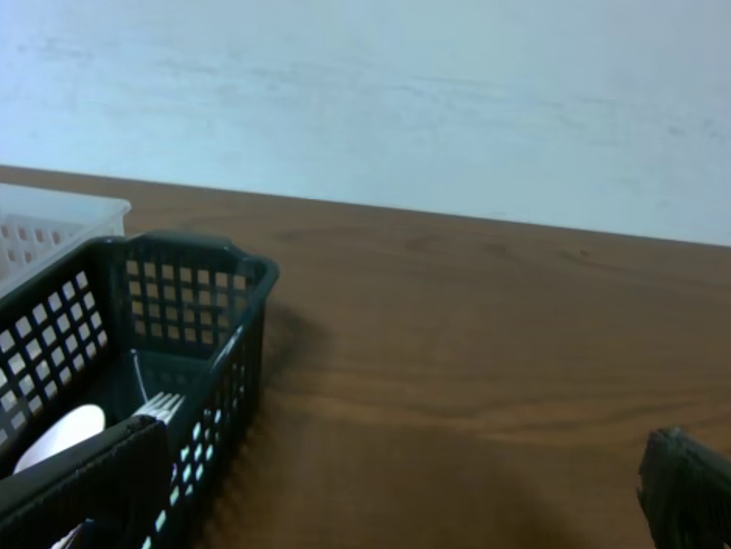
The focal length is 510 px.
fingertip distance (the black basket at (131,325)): 11.9 in
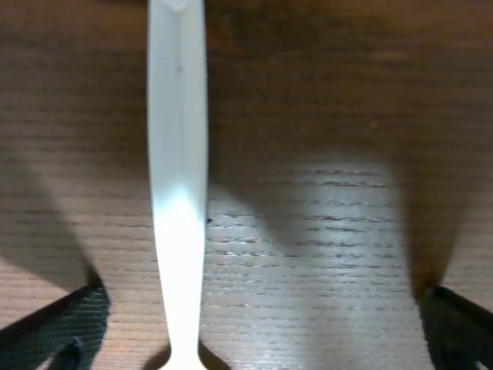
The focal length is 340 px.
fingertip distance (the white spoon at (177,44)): 2.8 in
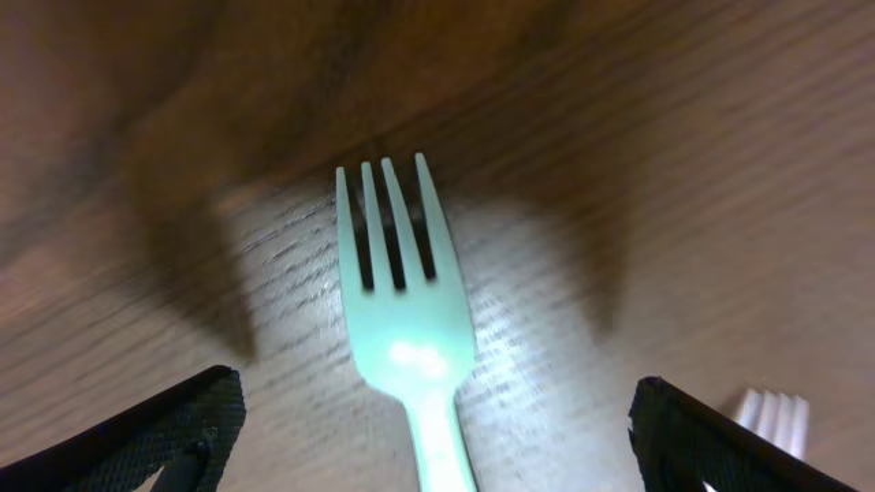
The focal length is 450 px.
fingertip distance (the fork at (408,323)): 0.9 in
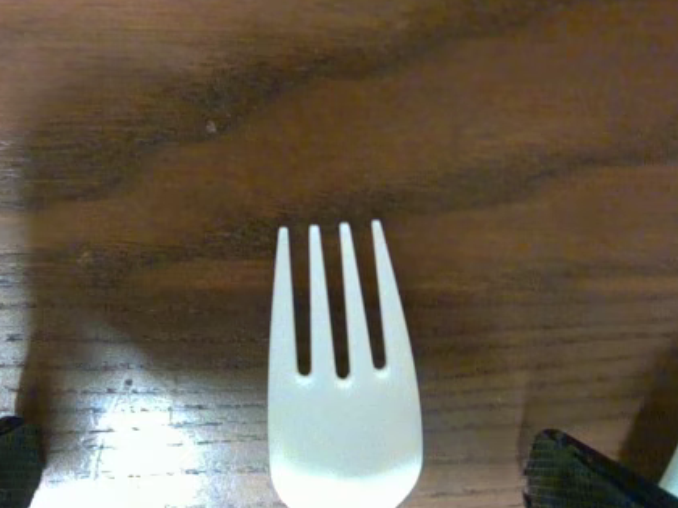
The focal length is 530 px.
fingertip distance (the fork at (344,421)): 0.6 in
